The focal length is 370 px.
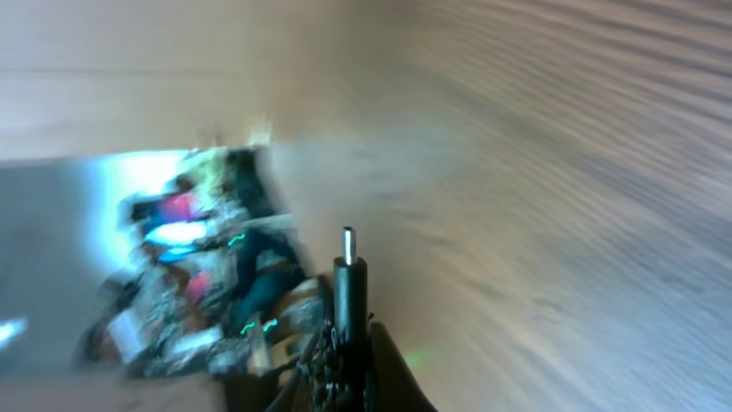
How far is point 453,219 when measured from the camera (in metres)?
0.23

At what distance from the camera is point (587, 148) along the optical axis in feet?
0.48

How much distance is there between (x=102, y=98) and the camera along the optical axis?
653mm

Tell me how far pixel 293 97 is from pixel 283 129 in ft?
0.28

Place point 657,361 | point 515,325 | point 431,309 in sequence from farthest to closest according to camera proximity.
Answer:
1. point 431,309
2. point 515,325
3. point 657,361

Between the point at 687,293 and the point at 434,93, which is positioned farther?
the point at 434,93

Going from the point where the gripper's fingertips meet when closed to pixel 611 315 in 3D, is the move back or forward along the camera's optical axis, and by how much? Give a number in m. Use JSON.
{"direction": "forward", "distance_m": 0.051}

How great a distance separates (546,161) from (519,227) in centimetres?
3.6

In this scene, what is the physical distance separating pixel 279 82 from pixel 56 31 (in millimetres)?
364

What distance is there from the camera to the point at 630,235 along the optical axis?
5.34 inches

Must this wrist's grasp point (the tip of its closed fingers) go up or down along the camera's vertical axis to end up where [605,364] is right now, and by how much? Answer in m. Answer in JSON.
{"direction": "down", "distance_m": 0.031}

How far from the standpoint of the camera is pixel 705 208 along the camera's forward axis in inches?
4.51

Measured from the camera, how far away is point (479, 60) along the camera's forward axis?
19.1 centimetres

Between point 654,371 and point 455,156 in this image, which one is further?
point 455,156

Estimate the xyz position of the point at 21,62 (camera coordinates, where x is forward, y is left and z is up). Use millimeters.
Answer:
(582, 539, 224)

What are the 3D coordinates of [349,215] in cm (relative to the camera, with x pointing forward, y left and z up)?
(38.4, 1.3, -1.2)

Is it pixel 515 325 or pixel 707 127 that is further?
pixel 515 325

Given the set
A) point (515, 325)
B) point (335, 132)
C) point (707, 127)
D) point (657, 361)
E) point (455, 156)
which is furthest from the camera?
point (335, 132)

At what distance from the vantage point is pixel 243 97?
746 mm

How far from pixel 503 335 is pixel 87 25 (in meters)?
0.74

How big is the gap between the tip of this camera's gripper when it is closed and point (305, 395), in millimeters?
38

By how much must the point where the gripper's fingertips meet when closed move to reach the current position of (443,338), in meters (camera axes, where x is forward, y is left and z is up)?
(0.164, -0.057, -0.059)

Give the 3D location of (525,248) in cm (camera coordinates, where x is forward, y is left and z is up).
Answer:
(18.1, -8.0, -2.2)

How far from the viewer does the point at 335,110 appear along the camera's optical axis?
0.38 metres

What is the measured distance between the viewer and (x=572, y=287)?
16.0 centimetres

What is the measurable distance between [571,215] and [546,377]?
8.3cm

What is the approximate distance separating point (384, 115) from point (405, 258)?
4.43 inches
